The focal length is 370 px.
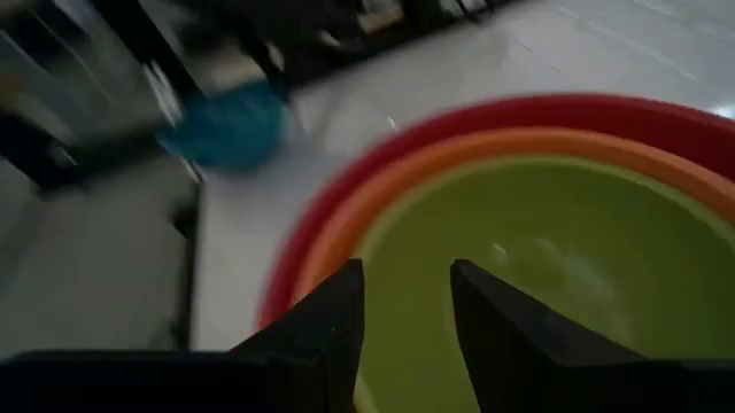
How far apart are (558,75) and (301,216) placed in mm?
338

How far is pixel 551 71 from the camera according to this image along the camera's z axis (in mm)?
407

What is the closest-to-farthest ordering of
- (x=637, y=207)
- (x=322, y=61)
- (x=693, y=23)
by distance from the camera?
(x=637, y=207) < (x=693, y=23) < (x=322, y=61)

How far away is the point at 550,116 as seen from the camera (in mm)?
226

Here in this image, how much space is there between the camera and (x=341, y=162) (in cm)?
41.7

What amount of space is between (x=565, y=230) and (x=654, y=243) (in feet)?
0.14

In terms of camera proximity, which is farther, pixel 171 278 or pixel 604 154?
pixel 171 278

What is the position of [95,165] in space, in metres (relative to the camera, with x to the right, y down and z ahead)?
(-0.437, -0.068, 0.588)

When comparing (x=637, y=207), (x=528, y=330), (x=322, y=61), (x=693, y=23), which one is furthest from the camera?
(x=322, y=61)

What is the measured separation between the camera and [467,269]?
0.312 ft

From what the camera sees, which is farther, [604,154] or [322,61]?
[322,61]

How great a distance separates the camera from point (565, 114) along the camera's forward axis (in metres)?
0.22

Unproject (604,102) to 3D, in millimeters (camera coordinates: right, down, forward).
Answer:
(133, -60, 209)

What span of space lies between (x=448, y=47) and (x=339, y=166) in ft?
0.79

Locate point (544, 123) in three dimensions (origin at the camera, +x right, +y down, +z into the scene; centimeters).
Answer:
(10.8, -5.2, 22.8)

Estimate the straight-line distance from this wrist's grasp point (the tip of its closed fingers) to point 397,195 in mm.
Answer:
128

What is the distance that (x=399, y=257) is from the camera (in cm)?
21.8

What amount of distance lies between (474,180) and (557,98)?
2.74 inches

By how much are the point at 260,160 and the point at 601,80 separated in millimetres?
383

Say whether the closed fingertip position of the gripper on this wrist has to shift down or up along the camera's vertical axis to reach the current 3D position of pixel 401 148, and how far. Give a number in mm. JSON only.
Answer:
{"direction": "up", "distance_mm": 57}

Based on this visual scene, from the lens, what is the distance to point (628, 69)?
1.223 ft

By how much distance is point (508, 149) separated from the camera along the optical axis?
0.755 feet

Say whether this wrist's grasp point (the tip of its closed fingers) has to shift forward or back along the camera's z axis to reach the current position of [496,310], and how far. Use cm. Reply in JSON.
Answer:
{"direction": "back", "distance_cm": 3.6}

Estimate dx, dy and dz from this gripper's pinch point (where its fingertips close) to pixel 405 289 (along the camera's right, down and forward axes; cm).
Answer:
(1.0, 2.8, 10.3)

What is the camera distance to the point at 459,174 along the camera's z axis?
0.23m

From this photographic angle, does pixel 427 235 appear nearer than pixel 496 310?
No

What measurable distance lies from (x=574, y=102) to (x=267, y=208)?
304mm
